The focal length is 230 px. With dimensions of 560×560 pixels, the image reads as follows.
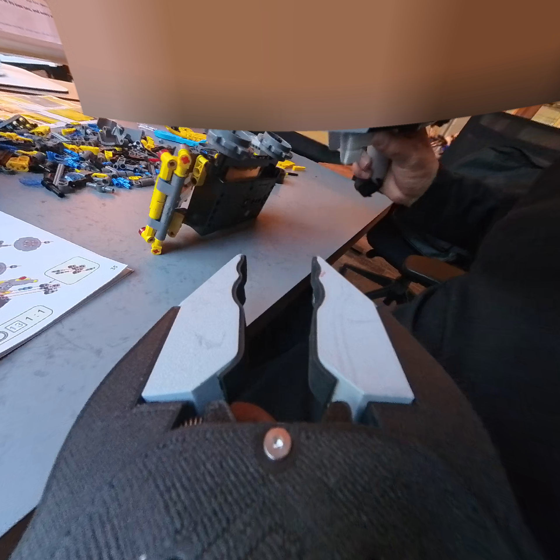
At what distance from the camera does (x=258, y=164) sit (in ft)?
0.769

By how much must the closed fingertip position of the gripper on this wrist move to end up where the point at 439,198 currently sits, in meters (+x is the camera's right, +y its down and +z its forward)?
(0.216, -0.095, 0.165)

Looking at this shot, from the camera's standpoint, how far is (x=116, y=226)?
209 millimetres

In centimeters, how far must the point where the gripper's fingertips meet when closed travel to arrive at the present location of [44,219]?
19.7

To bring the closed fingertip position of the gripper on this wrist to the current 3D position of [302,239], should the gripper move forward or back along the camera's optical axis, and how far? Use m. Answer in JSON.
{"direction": "forward", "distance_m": 0.141}

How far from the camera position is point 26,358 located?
0.377ft

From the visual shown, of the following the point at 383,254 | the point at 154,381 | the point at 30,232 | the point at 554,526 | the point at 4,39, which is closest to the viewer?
the point at 154,381

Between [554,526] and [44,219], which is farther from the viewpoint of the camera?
[44,219]

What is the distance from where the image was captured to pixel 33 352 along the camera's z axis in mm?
118

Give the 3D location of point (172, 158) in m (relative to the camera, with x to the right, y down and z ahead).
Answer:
(-0.069, -0.077, 0.150)

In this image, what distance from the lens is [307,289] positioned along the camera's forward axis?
252 mm

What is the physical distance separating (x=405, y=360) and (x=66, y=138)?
436 millimetres

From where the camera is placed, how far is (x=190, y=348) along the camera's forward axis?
76 millimetres

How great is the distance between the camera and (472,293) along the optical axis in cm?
18.2

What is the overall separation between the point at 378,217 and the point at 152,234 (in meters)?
0.427

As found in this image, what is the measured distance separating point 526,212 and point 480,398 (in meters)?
0.135

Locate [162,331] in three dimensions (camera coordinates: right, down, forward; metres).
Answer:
(-0.041, 0.018, 0.082)

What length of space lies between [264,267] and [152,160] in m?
0.258

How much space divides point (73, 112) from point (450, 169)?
3.790ft

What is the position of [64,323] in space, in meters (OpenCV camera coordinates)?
(-0.122, 0.025, 0.133)

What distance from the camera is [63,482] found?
0.156ft

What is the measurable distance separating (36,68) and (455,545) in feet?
3.066

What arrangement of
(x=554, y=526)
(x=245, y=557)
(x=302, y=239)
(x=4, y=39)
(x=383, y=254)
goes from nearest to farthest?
(x=245, y=557) → (x=554, y=526) → (x=302, y=239) → (x=4, y=39) → (x=383, y=254)

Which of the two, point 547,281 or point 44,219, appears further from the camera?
point 44,219

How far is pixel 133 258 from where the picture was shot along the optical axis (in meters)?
0.186

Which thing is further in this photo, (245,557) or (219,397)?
(219,397)

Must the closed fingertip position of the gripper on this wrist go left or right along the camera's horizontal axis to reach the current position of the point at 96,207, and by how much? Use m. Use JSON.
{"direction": "left", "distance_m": 0.173}
